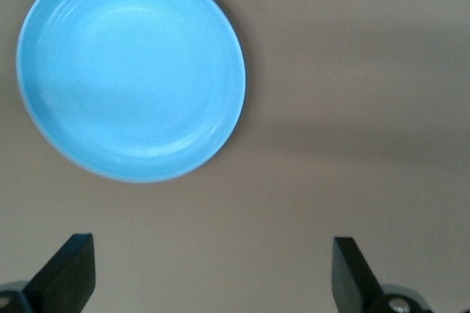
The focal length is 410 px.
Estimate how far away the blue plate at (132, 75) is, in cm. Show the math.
Actual span ≈ 19.9 cm
Edges: (17, 70), (243, 70)
Apparent span = 243 - 17 = 226 px
Depth = focal length × actual span / apparent span = 410 × 19.9 / 226 = 36.1 cm
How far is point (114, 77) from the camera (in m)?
0.371
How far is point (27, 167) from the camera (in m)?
0.408
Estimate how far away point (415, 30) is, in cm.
35.6
